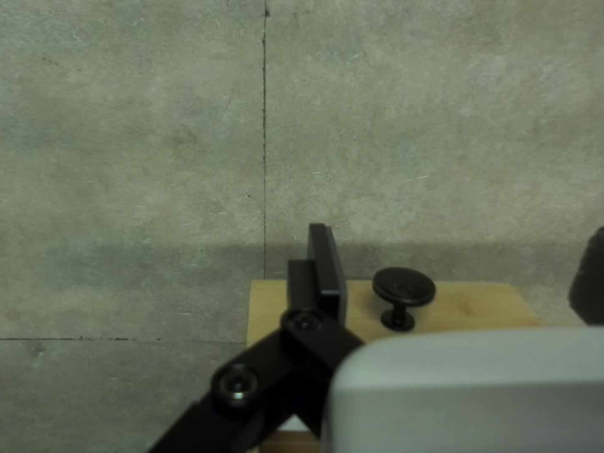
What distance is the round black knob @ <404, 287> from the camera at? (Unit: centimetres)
23cm
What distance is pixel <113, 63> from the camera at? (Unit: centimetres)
28cm
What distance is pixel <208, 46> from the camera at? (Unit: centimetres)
28cm
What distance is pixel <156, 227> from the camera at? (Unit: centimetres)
34cm
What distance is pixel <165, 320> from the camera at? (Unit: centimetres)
39cm
